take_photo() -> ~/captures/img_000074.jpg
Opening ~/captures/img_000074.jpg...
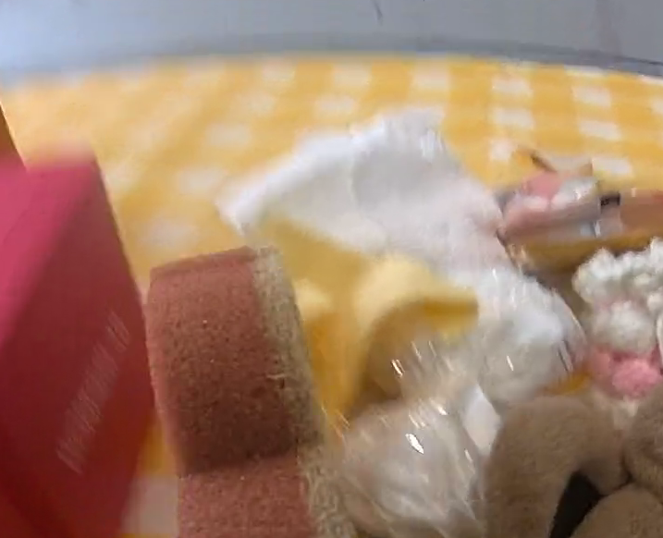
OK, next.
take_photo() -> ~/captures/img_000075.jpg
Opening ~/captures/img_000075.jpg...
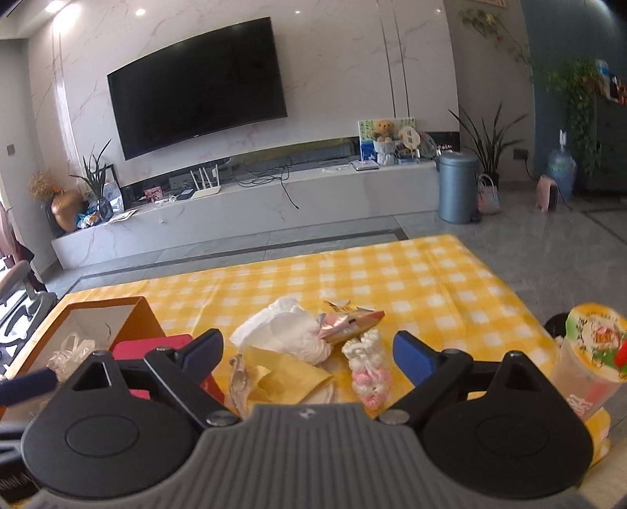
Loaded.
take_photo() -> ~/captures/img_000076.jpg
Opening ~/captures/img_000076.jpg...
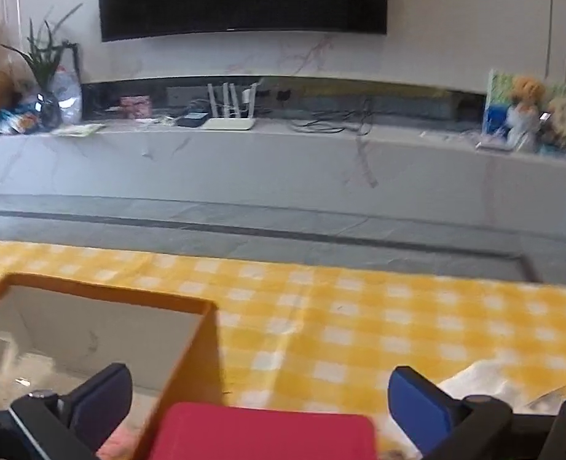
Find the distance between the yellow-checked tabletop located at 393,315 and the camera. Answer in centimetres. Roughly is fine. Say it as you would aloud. fifty centimetres
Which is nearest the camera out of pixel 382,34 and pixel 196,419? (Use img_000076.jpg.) pixel 196,419
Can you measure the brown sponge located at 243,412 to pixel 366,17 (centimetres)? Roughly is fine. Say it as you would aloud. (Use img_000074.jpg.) one hundred sixty-two centimetres
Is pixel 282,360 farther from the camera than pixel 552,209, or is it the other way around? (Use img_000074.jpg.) pixel 552,209
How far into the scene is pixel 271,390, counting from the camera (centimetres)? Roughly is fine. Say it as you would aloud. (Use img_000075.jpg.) thirty-three centimetres
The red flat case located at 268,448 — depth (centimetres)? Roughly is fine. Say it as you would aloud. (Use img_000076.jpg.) twenty-one centimetres
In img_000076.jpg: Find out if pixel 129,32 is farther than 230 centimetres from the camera no
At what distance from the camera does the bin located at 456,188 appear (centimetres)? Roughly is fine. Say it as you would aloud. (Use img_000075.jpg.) one hundred forty-five centimetres
